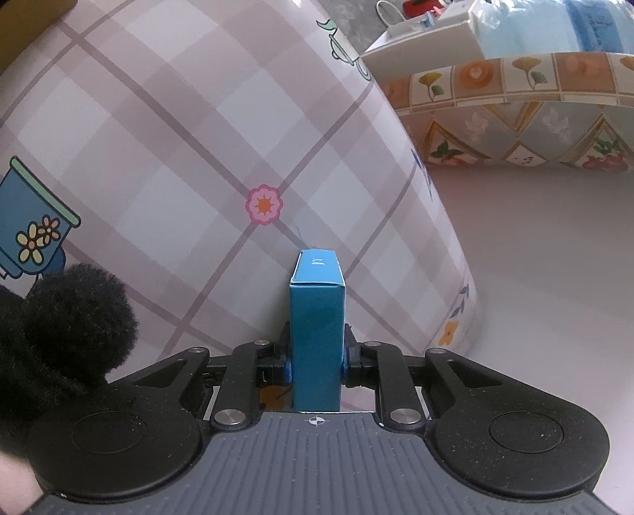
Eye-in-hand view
camera-nearest of the surface at (212, 135) and the surface at (382, 156): The surface at (212, 135).
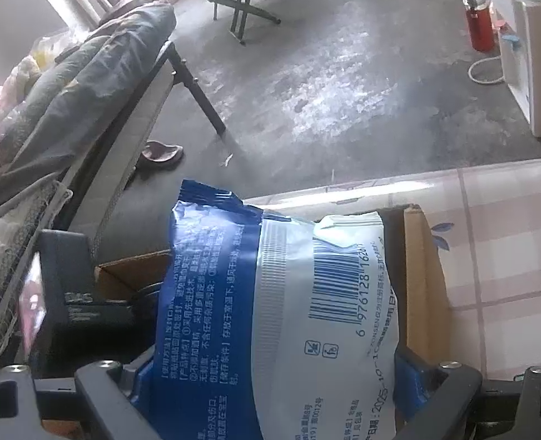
camera-nearest of the surface at (322, 21) and the surface at (264, 0): The surface at (322, 21).
